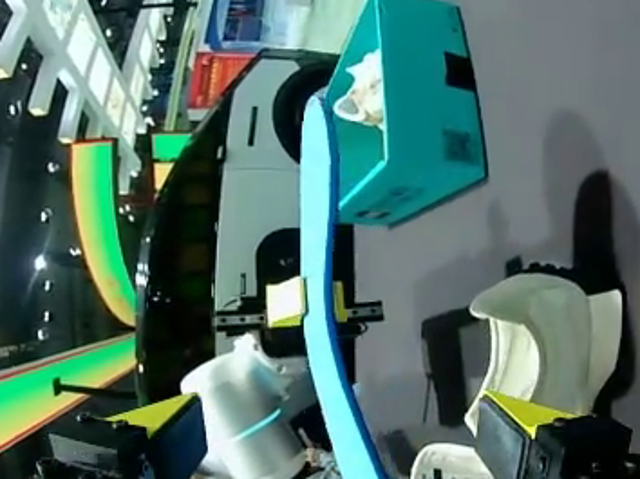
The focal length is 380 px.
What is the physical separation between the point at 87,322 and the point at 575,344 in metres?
7.40

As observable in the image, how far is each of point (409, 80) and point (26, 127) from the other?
279.16 inches

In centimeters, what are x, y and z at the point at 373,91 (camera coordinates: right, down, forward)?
(8.8, -25.5, 61.9)

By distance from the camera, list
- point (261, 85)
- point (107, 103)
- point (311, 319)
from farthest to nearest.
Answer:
point (107, 103), point (261, 85), point (311, 319)

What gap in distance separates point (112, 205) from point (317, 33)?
4.47 meters

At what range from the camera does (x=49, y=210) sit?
578.8 centimetres

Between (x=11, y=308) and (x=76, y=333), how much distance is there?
147.6cm

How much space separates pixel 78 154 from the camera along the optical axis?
6.00 meters

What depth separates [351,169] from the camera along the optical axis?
812mm

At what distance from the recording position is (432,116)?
1.466 feet

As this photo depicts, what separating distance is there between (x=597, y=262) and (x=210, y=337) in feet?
8.57

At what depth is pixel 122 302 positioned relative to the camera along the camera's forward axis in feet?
19.96

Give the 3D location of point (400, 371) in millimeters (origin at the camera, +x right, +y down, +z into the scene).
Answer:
(158, 260, 714)

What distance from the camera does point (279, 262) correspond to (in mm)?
331

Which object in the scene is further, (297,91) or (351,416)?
(297,91)

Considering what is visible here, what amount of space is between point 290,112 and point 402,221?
239.0cm

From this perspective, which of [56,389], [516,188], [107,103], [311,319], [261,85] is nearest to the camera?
[311,319]

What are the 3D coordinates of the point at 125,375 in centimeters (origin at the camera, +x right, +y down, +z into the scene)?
(-356.0, 238.8, 600.7)

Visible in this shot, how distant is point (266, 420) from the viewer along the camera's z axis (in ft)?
1.32

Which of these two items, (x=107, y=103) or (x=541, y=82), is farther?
(x=107, y=103)

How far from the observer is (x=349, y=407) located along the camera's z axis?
16.8 cm

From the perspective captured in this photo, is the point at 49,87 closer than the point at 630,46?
No

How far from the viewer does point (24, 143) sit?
4.95 metres
